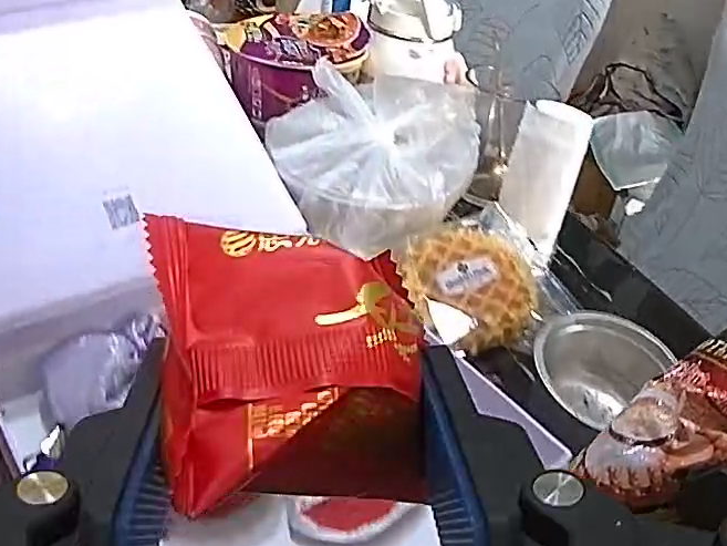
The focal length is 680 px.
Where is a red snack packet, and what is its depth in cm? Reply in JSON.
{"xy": [292, 340], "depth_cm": 9.6}
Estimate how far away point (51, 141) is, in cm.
40.1
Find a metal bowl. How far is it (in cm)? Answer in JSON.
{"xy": [593, 360], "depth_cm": 39.2}
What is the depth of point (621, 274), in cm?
52.4
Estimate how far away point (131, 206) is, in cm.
39.8
